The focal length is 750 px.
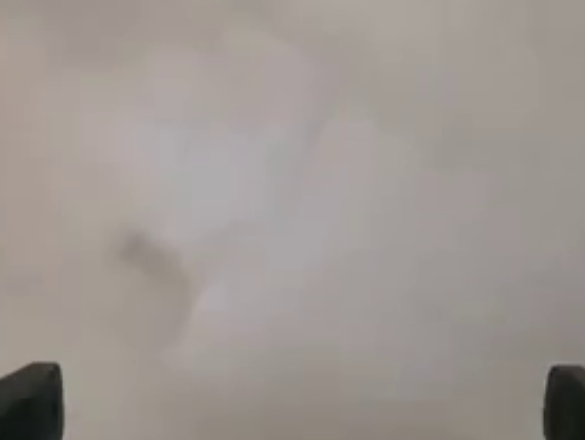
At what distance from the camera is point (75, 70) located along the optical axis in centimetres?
23.6

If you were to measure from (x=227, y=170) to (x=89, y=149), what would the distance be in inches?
1.73

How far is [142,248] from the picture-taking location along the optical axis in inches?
8.90

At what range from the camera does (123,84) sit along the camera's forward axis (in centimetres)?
23.5

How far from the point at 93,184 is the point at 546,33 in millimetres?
147

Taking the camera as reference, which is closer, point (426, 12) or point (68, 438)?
point (68, 438)

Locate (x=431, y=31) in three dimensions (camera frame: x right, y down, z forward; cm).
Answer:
(4.2, -5.8, 24.0)

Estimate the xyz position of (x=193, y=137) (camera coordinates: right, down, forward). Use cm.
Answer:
(-3.1, -2.5, 23.3)

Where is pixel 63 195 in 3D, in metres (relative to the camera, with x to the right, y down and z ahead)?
(-0.071, -0.007, 0.229)

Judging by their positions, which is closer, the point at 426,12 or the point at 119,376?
the point at 119,376

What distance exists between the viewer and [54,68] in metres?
0.236

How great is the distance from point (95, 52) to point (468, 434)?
6.41 inches

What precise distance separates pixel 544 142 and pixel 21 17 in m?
0.168

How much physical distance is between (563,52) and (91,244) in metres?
0.156

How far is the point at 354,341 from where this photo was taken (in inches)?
8.74

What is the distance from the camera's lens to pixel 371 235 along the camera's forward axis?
0.748 ft

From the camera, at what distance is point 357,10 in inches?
9.48

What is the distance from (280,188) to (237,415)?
0.227 ft

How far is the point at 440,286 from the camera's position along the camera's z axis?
225mm

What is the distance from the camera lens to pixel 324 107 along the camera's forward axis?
0.235 m
